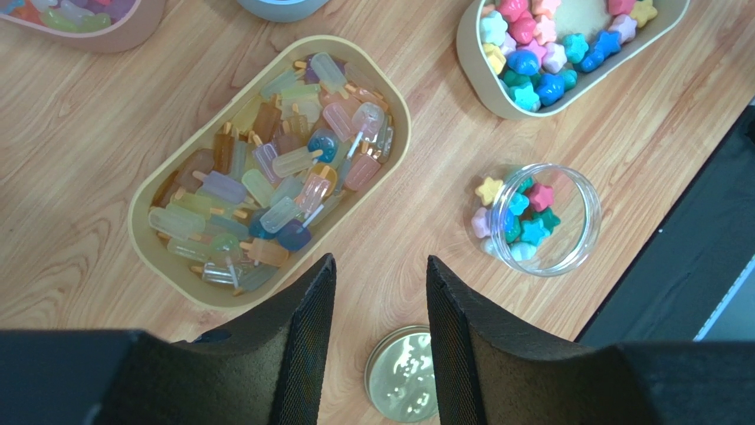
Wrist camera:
Are the jaws nearer the jar at column 541, row 241 or the tan tray at column 213, row 297?
Options: the jar | the tan tray
-> the tan tray
